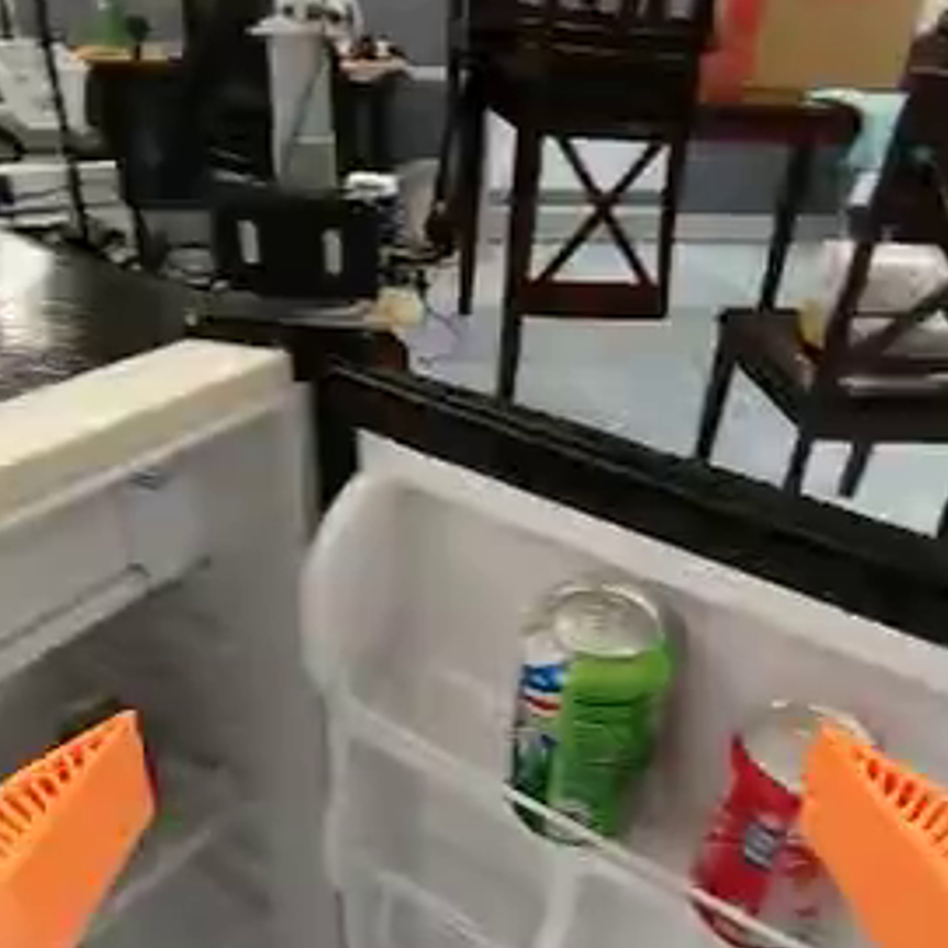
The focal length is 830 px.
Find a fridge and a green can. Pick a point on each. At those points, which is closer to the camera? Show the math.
Fridge: pixel (267, 557), depth ≈ 51.3 cm
Green can: pixel (596, 641), depth ≈ 33.9 cm
Depths: 33.9 < 51.3
Answer: green can
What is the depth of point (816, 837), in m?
0.177
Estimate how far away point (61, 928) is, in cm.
14.2
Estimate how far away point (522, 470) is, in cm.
37.7
